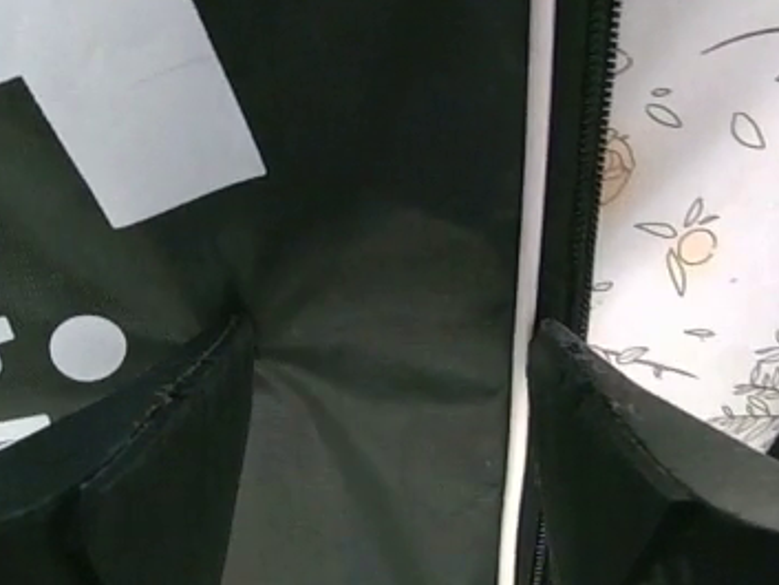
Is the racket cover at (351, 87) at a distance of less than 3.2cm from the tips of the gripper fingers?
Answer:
No
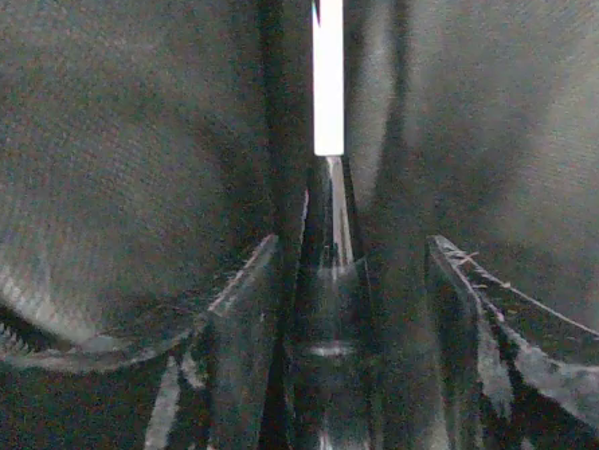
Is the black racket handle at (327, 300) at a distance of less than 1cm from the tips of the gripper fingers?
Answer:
No
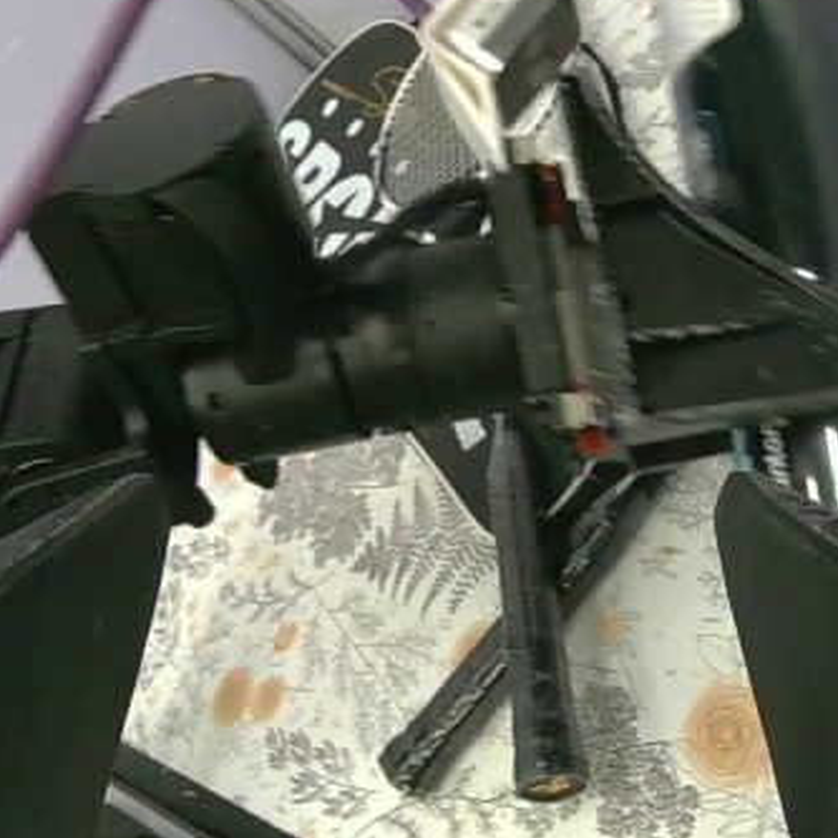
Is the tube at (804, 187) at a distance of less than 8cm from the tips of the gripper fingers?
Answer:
No
